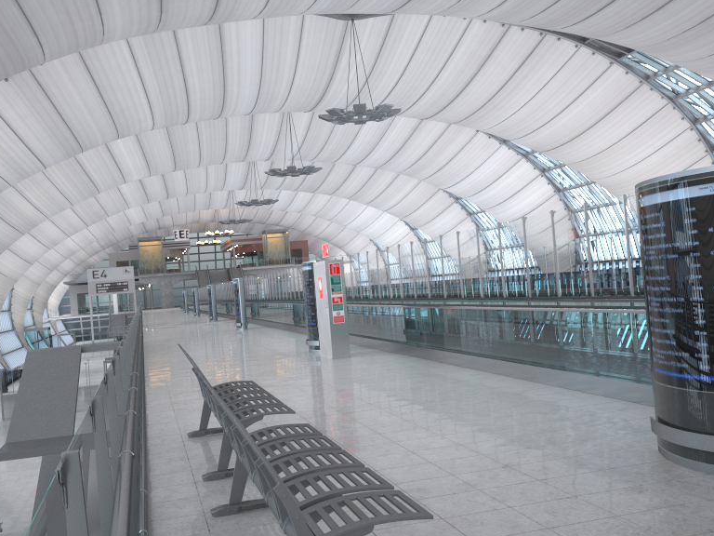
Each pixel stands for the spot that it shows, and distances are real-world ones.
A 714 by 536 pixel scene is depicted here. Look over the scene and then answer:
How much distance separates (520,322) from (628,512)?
19.6 ft

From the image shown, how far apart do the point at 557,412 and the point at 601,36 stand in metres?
31.9

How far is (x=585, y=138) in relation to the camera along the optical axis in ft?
163

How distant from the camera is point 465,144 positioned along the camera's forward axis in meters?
64.0

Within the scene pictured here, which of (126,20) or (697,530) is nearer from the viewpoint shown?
(697,530)

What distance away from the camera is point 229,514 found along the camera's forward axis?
5.08 m

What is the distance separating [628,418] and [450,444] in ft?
5.45

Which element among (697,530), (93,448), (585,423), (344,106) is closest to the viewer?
(93,448)

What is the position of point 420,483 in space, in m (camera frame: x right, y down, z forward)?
(0.42, 1.42, 5.45)

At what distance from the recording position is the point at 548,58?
44.4 m

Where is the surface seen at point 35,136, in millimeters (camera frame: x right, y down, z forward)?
(-15760, -6460, 40807)

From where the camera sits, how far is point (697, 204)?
16.3ft

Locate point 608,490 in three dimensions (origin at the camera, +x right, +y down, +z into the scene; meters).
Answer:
(1.50, 1.33, 4.88)

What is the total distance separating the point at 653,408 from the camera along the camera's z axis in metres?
7.41

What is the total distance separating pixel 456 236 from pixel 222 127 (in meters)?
45.5

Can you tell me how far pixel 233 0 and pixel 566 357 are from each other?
22.8 m

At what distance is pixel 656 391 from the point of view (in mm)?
5593

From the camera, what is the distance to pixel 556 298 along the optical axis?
1190 centimetres

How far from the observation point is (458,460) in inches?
238

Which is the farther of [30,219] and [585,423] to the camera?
[30,219]

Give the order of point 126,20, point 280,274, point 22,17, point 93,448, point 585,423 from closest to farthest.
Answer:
1. point 93,448
2. point 585,423
3. point 22,17
4. point 126,20
5. point 280,274

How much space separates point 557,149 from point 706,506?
49.6 m
